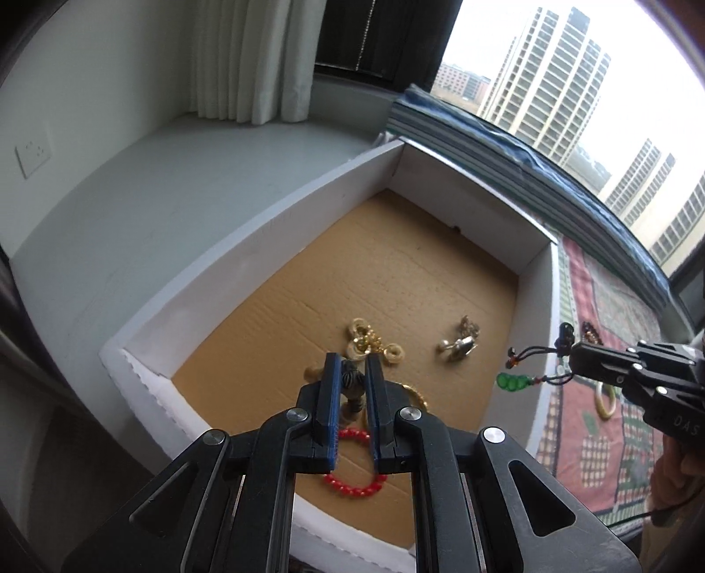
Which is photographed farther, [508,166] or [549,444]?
[508,166]

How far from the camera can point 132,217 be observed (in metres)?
0.335

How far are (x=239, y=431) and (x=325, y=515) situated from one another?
0.359ft

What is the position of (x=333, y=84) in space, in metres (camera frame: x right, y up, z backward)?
(-0.042, 0.529, -0.545)

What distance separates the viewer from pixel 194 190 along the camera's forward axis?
0.393 metres

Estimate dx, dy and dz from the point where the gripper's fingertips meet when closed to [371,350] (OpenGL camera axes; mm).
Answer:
(23, -26, -148)

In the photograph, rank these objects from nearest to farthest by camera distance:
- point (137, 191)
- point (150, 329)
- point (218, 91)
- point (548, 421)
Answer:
1. point (150, 329)
2. point (548, 421)
3. point (137, 191)
4. point (218, 91)

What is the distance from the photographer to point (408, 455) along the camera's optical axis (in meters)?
0.066

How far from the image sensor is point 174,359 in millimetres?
212

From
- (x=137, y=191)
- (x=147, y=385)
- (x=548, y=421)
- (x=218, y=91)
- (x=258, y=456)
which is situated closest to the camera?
(x=258, y=456)

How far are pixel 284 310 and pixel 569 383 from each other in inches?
17.34

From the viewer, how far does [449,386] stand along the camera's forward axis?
0.909ft

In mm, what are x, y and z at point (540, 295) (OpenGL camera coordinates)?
(254, -4, -299)

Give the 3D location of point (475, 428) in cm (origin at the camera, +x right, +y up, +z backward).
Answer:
(14.0, -15.2, -25.3)

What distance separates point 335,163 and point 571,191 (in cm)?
61.2

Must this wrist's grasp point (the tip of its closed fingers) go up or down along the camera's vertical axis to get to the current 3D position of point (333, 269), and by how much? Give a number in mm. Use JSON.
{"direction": "up", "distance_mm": 62}

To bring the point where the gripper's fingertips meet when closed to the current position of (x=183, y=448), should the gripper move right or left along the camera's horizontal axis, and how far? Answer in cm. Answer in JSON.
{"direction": "left", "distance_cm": 9.5}

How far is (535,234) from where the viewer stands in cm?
35.2

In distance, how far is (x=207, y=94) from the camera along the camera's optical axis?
1.655 feet

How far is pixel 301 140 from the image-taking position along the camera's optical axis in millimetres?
542

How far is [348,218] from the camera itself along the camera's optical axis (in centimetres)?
39.3

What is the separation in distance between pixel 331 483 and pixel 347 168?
335 mm

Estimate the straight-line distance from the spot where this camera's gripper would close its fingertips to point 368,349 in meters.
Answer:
0.148

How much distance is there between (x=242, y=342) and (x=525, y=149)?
726 millimetres

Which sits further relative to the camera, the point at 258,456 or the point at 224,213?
the point at 224,213

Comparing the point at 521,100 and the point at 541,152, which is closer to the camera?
the point at 521,100

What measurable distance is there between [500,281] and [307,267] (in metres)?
0.303
